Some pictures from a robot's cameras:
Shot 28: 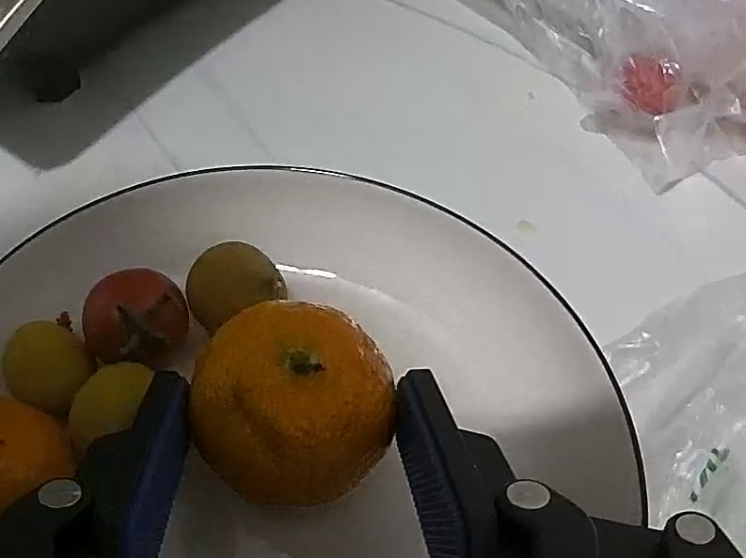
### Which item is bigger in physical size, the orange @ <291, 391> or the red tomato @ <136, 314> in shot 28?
orange

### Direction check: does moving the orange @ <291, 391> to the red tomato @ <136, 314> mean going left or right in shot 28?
left

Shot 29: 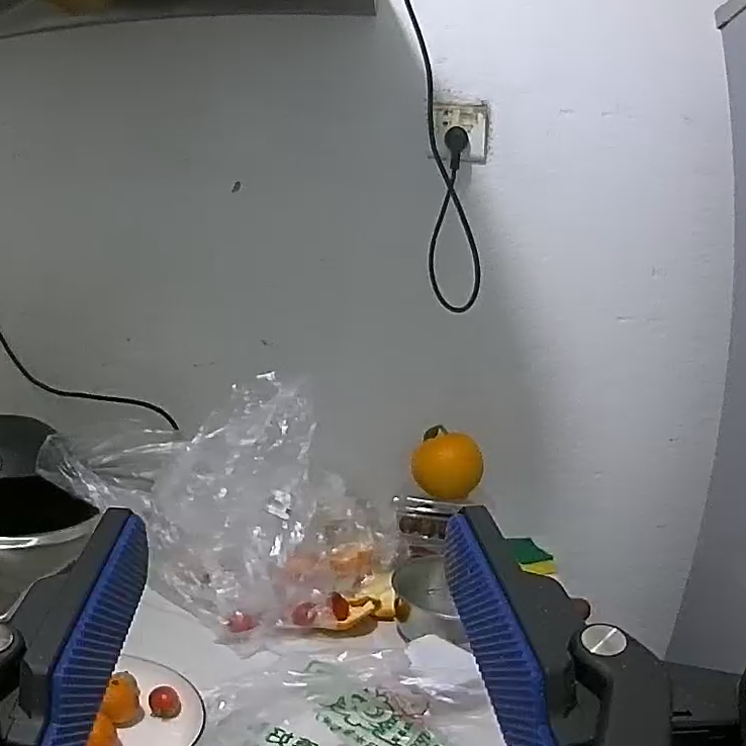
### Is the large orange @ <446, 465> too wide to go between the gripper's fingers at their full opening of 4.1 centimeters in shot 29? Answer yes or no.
yes

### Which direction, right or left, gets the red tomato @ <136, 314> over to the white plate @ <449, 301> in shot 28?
right

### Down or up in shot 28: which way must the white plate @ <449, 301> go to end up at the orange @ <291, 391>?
down

